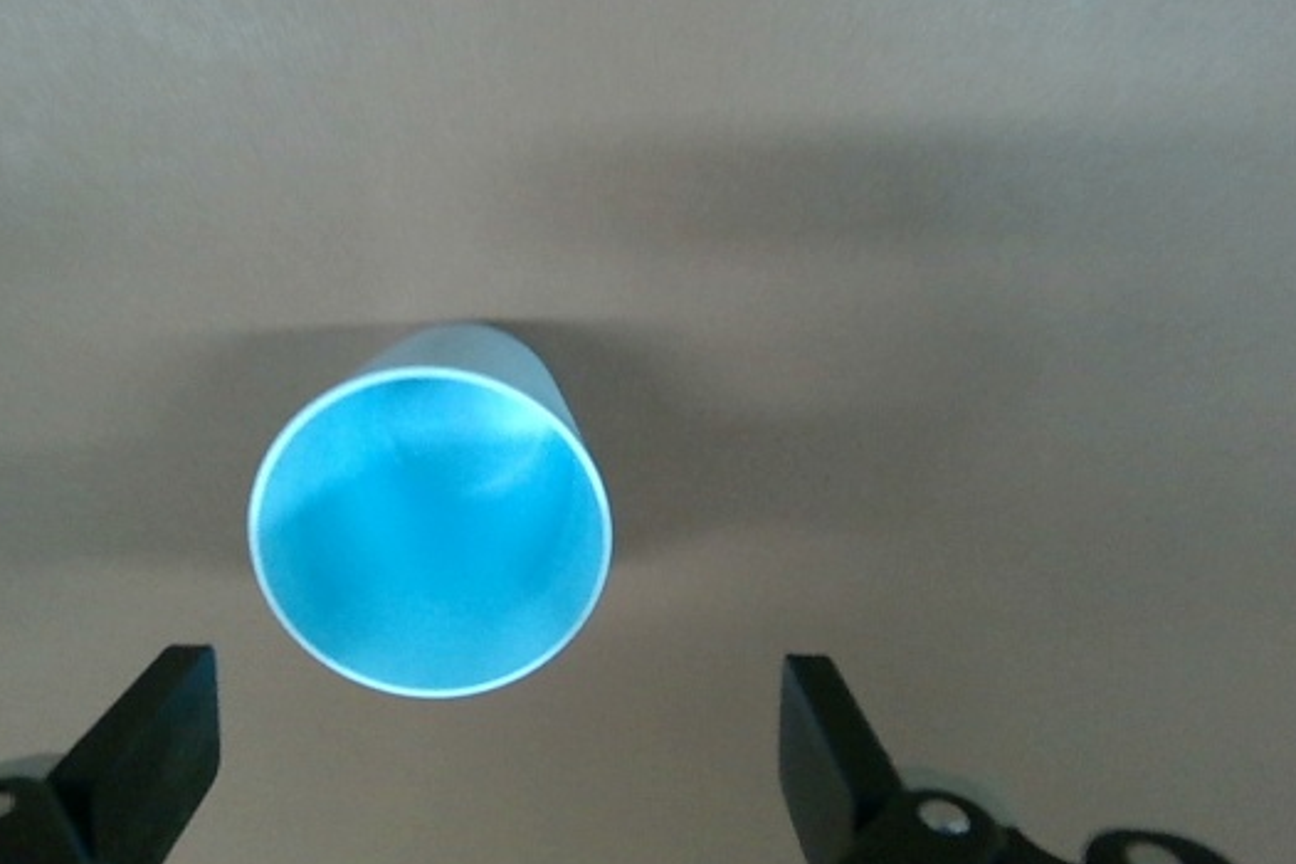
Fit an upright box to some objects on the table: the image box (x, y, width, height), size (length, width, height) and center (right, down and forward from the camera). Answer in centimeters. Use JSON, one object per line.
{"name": "blue plastic cup", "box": [249, 323, 363, 376], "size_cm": [7.8, 7.7, 7.7], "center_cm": [-5.2, 1.0, 24.5]}

